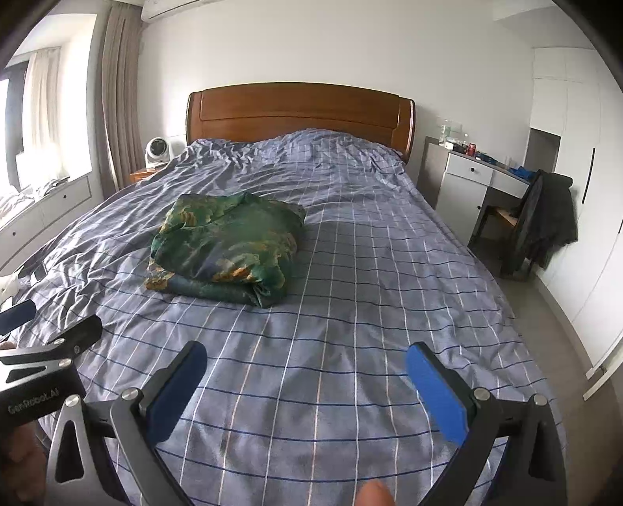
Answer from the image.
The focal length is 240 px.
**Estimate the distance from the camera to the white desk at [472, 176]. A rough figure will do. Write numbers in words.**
fifty-five inches

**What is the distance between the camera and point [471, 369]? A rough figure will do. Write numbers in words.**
twelve inches

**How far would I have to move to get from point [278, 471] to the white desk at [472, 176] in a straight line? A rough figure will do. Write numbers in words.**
seventy-four inches

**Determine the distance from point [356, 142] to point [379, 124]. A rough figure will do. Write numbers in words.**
fourteen inches

